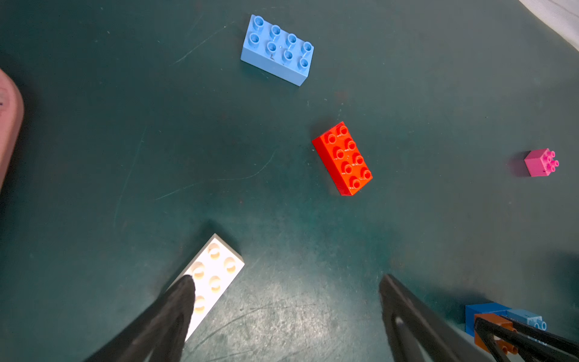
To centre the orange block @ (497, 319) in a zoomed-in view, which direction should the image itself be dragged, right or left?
left
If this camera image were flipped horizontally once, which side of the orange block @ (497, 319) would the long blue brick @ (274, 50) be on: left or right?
right
